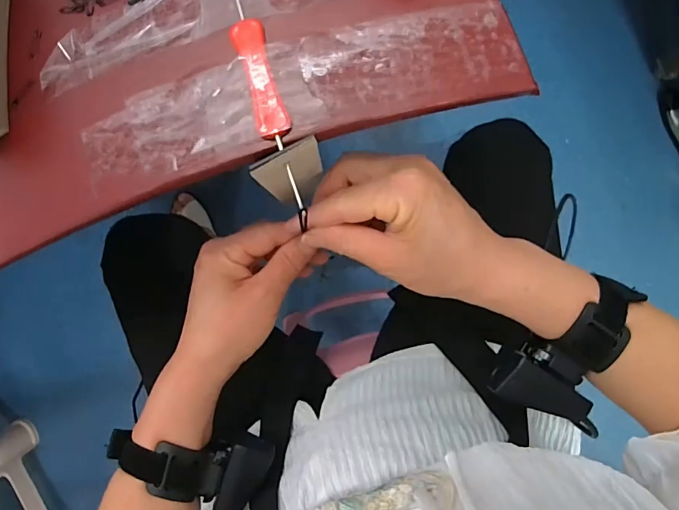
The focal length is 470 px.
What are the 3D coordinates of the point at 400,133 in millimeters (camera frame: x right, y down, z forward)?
(121, -249, 925)

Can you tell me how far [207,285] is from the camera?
0.271 meters

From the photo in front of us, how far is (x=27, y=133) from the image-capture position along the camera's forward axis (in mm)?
217

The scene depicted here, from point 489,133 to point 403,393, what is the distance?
13.46 inches

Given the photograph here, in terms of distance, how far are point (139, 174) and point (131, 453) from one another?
169 millimetres

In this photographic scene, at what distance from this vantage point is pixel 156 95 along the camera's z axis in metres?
0.213

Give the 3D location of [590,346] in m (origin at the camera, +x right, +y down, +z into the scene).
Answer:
(0.142, 0.048, 0.232)

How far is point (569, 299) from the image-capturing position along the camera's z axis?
0.233 meters

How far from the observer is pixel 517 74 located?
21.0cm

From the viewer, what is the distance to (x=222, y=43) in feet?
0.696

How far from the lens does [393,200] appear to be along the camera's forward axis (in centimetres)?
23.1

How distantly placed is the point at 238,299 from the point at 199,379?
5.2cm

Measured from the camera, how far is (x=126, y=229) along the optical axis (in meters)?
0.531

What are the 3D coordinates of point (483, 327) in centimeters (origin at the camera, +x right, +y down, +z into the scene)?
(11.8, 5.8, 36.6)

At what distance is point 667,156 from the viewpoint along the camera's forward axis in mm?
923

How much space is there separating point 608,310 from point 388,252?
0.129 metres
